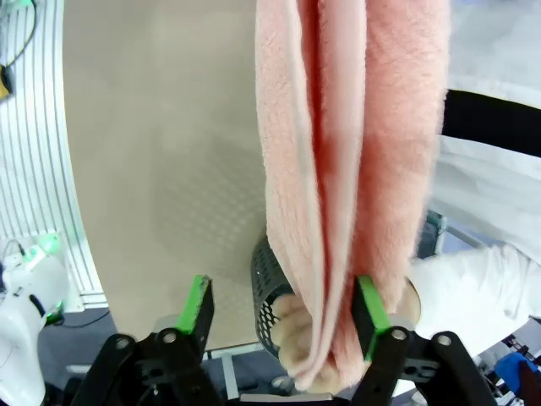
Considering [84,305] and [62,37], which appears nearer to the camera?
[62,37]

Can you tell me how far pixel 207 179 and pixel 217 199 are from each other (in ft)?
0.142

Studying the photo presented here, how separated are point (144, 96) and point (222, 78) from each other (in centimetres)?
14.3

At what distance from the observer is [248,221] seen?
0.609 meters

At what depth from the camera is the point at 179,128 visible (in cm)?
52.1

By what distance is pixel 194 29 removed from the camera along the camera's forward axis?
469 mm

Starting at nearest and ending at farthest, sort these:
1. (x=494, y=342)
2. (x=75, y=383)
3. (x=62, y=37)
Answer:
(x=62, y=37), (x=494, y=342), (x=75, y=383)

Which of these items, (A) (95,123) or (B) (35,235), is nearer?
(A) (95,123)

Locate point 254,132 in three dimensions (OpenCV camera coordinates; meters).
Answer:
(-0.033, -0.140, 0.555)

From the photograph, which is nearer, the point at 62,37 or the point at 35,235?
the point at 62,37

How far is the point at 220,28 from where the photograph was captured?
0.478 metres

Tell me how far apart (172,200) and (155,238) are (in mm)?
87

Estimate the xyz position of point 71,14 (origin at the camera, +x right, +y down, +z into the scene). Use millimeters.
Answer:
(-372, -358, 396)

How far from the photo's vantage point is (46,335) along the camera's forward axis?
1641 millimetres

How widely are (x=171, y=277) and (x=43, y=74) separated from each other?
0.570m

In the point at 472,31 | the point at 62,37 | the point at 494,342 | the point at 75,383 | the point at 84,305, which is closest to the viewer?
the point at 472,31

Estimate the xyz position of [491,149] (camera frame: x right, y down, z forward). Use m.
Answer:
(0.305, -0.082, 0.343)

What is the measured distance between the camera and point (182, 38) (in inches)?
18.47

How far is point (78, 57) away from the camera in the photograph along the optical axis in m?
0.429

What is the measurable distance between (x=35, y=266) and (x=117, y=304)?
0.800 ft

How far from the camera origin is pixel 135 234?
562 millimetres

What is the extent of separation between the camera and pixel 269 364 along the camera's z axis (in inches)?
76.82

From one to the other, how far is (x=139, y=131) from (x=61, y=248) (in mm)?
412
